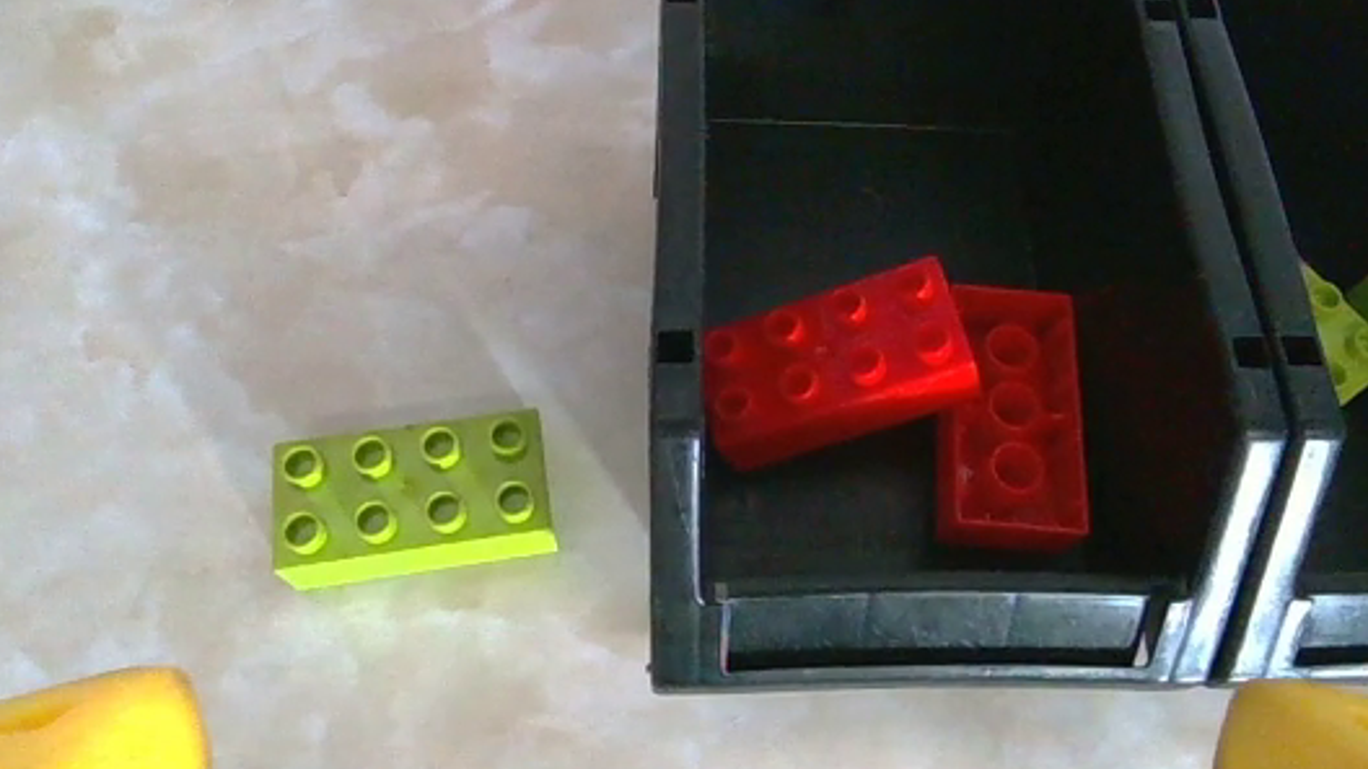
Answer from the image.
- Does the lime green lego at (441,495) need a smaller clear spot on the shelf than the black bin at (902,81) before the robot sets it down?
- yes
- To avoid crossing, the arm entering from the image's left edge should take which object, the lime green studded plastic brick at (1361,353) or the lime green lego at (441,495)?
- the lime green lego
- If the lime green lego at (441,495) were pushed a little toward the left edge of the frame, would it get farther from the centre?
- yes
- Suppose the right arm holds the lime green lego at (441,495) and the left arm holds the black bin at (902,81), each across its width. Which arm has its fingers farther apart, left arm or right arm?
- left arm
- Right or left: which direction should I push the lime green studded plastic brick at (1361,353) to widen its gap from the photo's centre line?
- right
